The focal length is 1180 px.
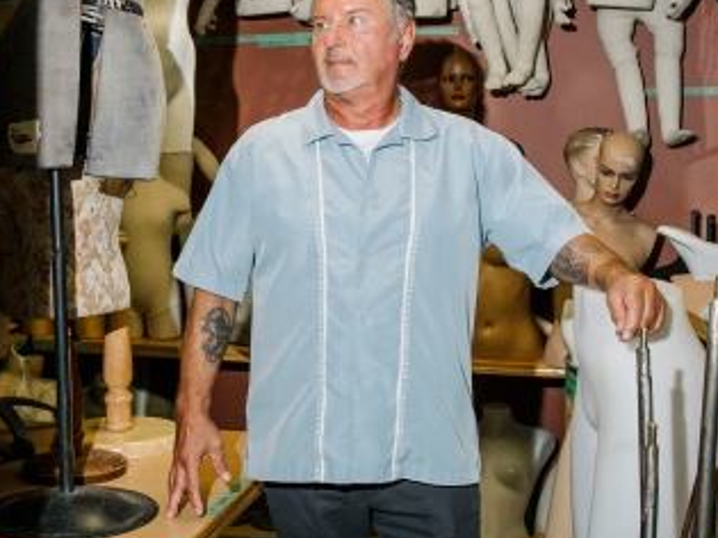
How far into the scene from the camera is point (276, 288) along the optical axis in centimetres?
239

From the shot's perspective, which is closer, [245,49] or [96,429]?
[96,429]

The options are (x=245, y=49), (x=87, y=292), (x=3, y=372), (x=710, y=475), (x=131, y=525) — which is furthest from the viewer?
(x=245, y=49)

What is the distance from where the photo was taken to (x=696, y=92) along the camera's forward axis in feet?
15.6

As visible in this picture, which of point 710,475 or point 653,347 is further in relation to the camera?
point 653,347

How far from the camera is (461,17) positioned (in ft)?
15.9

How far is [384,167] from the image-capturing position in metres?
2.38

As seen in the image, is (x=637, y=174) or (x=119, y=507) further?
(x=637, y=174)

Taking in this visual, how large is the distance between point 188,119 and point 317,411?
67.4 inches

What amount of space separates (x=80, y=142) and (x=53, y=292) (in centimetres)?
34

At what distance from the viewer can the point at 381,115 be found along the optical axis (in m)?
2.41

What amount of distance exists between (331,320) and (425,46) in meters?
2.77

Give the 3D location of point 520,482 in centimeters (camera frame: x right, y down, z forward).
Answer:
(60, 80, 460)

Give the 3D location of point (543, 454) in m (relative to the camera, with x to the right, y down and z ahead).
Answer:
(0.71, 0.72, 4.76)

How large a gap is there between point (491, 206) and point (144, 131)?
77 centimetres

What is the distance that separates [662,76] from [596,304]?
2276mm

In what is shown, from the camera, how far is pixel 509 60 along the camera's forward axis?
4633 millimetres

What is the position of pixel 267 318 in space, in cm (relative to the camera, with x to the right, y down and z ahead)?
(-19, 10, 241)

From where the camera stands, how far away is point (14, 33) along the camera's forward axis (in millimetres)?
2387

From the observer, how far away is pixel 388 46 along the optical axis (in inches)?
93.7

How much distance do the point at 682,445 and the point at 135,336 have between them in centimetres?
251

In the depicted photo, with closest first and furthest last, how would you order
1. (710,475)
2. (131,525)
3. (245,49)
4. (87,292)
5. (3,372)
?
1. (710,475)
2. (131,525)
3. (87,292)
4. (3,372)
5. (245,49)

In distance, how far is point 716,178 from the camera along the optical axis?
4.82 m
